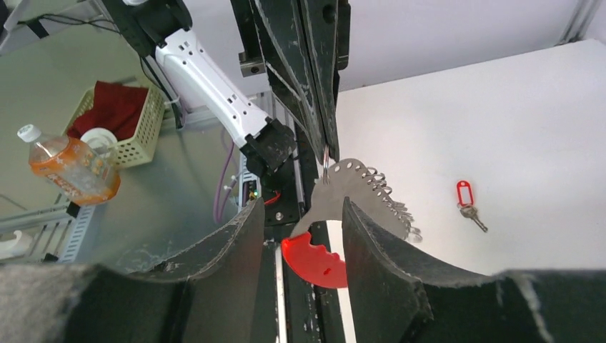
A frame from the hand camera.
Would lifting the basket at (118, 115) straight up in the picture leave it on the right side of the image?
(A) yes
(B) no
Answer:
(B)
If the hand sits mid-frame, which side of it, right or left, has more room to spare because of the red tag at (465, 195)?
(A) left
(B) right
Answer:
(A)
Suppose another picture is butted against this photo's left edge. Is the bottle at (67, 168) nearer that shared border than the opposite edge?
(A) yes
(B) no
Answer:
(A)
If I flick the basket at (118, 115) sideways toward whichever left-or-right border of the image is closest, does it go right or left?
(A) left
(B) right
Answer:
(A)
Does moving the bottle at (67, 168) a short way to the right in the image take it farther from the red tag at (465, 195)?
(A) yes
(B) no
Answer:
(B)
